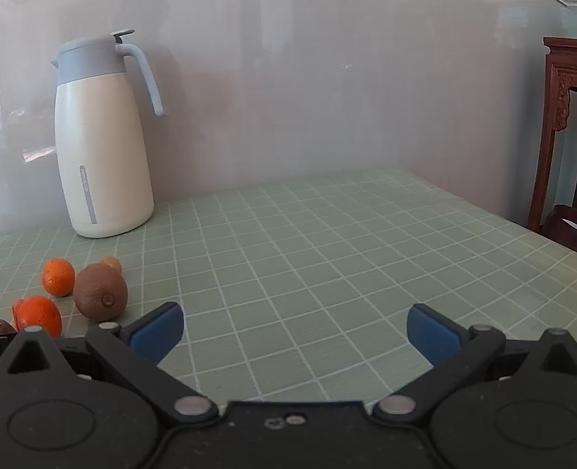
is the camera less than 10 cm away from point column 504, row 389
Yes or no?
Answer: Yes
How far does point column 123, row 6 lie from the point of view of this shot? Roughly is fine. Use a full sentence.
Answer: In this image, the depth of point column 123, row 6 is roughly 40 cm.
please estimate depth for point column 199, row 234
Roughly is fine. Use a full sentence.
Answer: Point column 199, row 234 has a depth from the camera of 41 cm.
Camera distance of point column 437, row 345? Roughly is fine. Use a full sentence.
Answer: Along the camera's viewing axis, point column 437, row 345 is 10 cm out.
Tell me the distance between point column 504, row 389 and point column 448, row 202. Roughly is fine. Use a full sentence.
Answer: The distance from point column 504, row 389 to point column 448, row 202 is 46 cm.
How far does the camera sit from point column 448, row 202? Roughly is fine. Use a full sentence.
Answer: The z-distance from the camera to point column 448, row 202 is 47 cm.
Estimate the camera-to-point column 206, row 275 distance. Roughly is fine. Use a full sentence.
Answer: The depth of point column 206, row 275 is 32 cm.
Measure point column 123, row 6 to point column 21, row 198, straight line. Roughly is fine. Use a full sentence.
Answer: In the real scene, point column 123, row 6 and point column 21, row 198 are separated by 35 cm, point to point.
